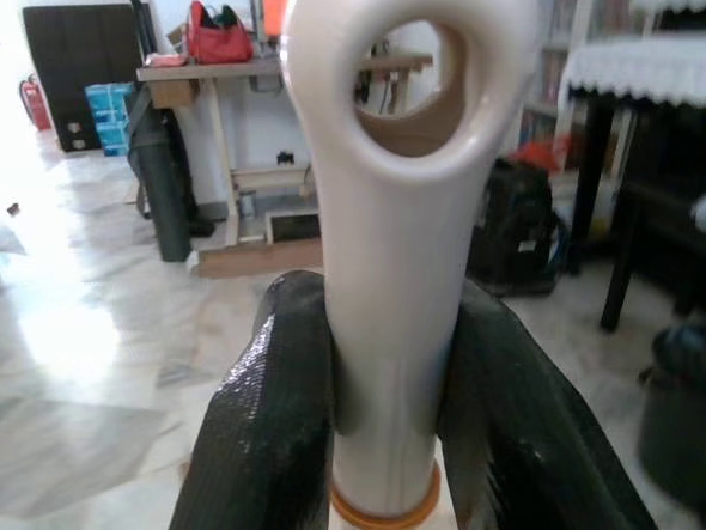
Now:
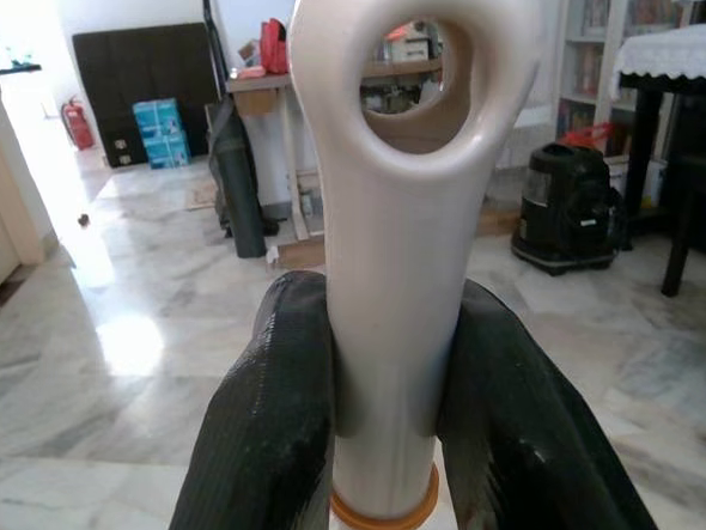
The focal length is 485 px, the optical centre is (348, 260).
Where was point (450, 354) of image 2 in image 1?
on the gripper
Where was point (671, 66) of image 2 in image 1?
[618, 80]
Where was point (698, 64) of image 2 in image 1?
[645, 80]
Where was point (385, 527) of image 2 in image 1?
on the gripper
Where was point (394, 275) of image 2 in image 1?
moved
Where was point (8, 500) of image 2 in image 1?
out of view
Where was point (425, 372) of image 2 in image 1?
on the gripper
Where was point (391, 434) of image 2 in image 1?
on the gripper
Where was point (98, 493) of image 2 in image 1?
out of view
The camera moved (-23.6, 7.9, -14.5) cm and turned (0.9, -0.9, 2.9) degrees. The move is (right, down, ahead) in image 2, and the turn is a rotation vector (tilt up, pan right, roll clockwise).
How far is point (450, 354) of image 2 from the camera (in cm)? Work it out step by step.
Match in image 1: it moves with the camera, so can't triangulate
Depth: about 7.8 cm
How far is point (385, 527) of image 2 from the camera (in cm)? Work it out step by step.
Match in image 1: it moves with the camera, so can't triangulate
Depth: about 9.8 cm
